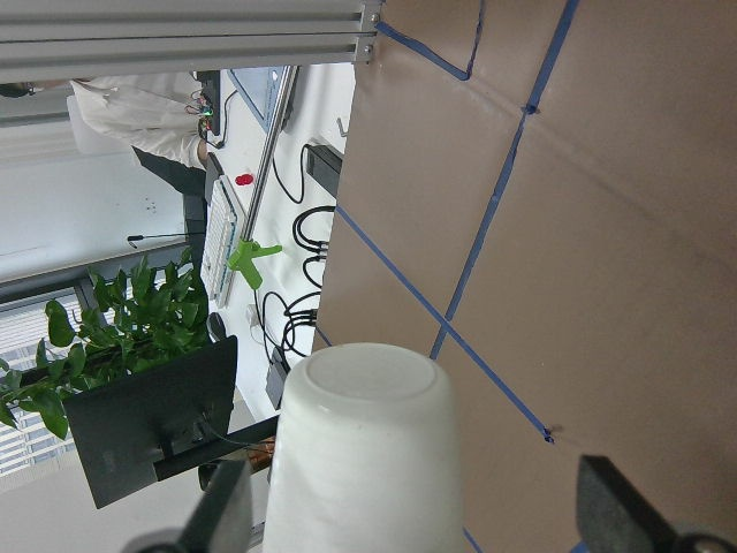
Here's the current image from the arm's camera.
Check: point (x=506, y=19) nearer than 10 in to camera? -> No
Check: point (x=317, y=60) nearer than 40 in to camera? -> Yes
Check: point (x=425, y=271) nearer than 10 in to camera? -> No
